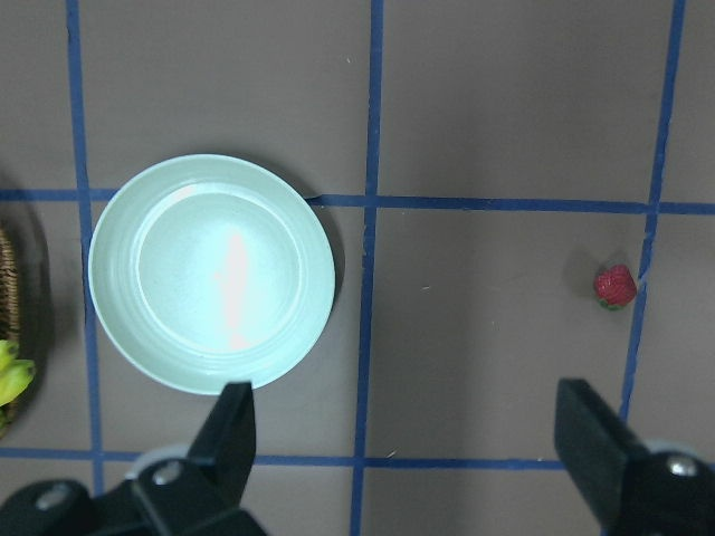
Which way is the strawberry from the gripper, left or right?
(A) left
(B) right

B

